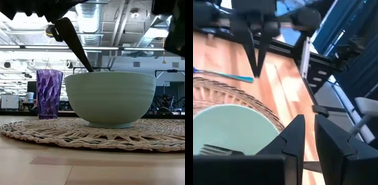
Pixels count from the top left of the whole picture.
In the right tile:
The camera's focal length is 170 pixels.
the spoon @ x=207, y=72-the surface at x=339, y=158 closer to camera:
the surface at x=339, y=158
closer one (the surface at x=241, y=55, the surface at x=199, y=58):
the surface at x=199, y=58
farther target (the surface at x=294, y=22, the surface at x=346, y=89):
the surface at x=346, y=89
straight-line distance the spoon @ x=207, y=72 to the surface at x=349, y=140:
43.3 cm
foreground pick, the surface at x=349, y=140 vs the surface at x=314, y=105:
the surface at x=349, y=140
